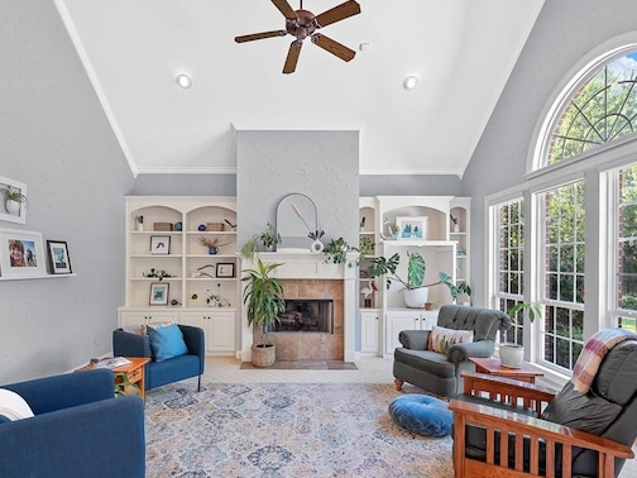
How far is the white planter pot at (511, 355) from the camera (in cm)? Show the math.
Opposite edges: (511, 343), (511, 368)
Real size ≈ 20.2 cm
Apparent size = 368 - 343 = 25 px
Focal length ≈ 340 px
Depth = focal length · real size / apparent size = 340 · 20.2 / 25 = 274.7 cm
